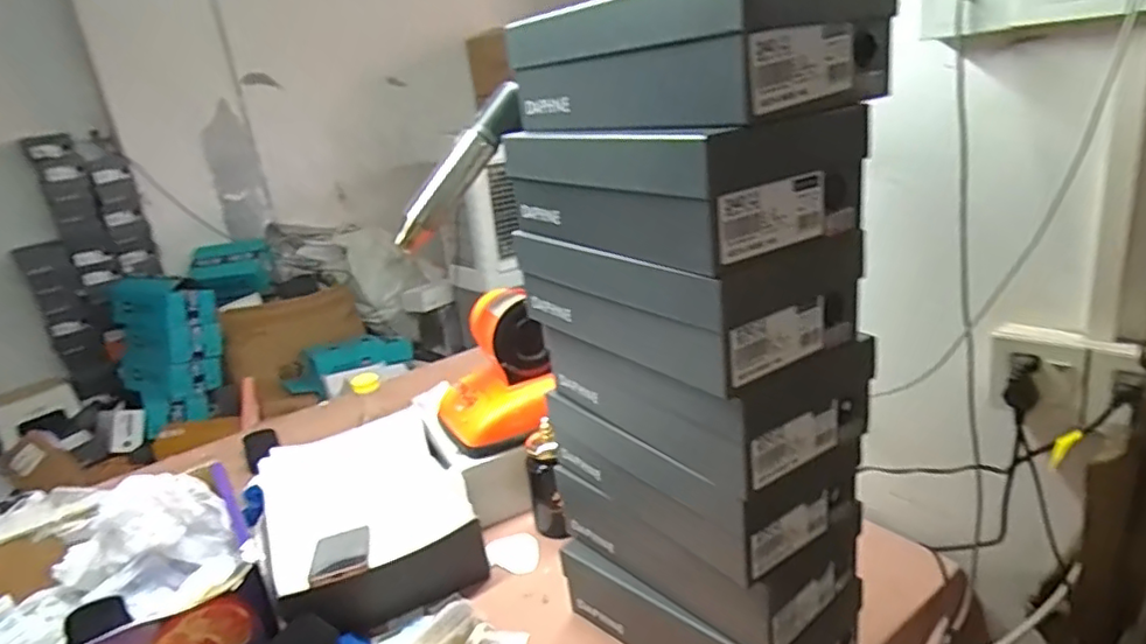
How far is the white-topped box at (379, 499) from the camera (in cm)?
99.9
